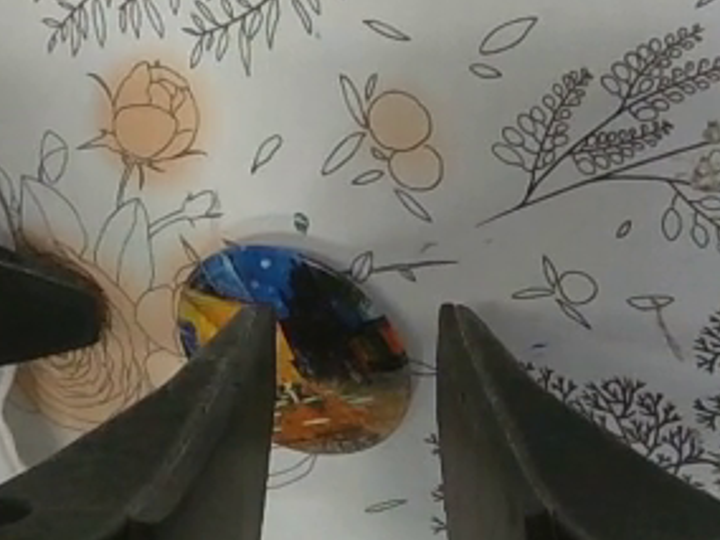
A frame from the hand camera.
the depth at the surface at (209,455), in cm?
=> 9.0cm
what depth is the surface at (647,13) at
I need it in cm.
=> 12.9cm
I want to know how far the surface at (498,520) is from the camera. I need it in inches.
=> 3.2in
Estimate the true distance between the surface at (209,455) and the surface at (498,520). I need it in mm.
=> 26mm
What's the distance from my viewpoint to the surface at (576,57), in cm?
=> 13.5cm
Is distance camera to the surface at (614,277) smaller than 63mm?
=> No
